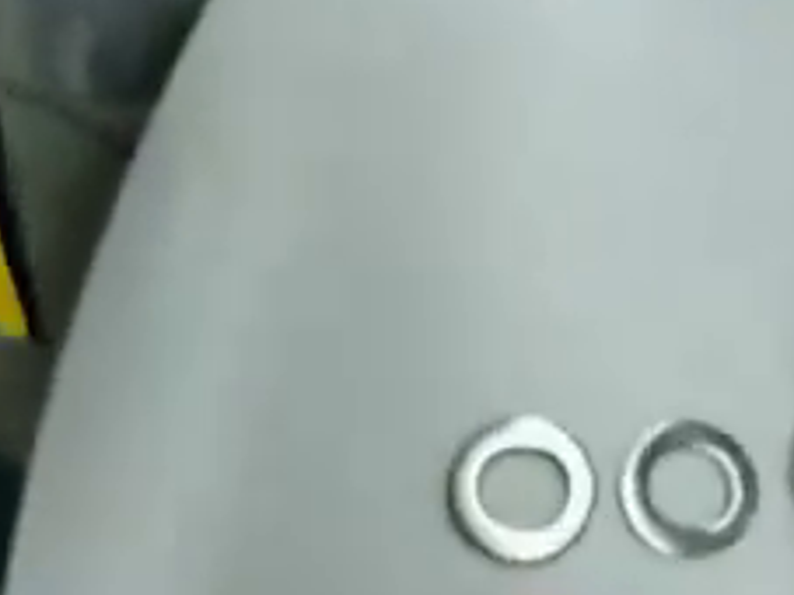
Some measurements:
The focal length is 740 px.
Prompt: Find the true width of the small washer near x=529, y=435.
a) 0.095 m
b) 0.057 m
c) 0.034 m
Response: c

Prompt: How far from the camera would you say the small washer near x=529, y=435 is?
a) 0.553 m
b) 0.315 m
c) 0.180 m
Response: c

